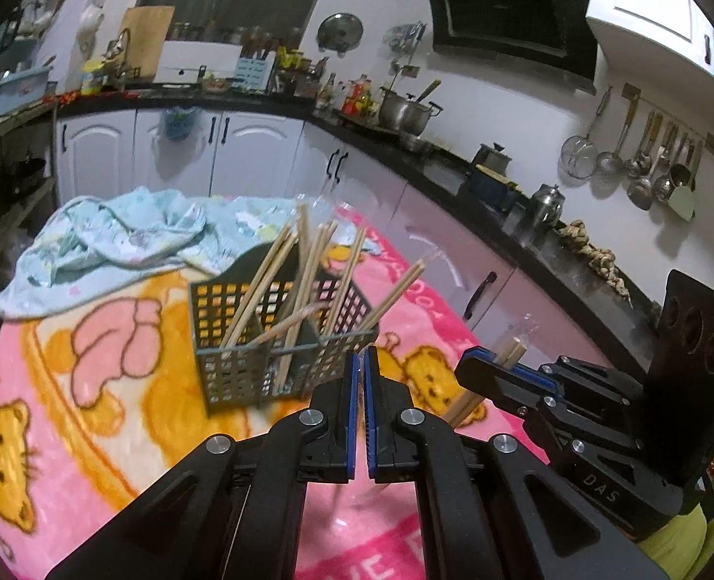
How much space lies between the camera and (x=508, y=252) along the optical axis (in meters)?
0.53

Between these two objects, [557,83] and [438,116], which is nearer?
[557,83]

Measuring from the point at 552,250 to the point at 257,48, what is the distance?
1.87m

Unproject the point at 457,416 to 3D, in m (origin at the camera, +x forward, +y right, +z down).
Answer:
(0.148, 0.056, 0.071)

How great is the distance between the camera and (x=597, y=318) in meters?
0.37

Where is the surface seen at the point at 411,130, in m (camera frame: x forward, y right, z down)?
(1.119, 0.235, -0.682)

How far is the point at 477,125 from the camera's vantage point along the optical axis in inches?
43.73

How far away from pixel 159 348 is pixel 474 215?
62.0 centimetres

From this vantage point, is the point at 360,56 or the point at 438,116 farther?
the point at 360,56

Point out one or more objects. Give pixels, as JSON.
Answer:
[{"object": "pink blanket", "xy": [93, 416]}]

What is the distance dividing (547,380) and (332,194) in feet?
3.59

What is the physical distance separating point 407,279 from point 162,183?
138.0cm

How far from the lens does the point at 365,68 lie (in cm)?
162.2

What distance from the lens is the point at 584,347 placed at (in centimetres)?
41.4

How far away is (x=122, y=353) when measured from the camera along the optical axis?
268mm

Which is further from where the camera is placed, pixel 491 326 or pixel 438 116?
pixel 438 116

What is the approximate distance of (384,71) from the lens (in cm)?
152.9

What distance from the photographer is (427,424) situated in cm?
7.4
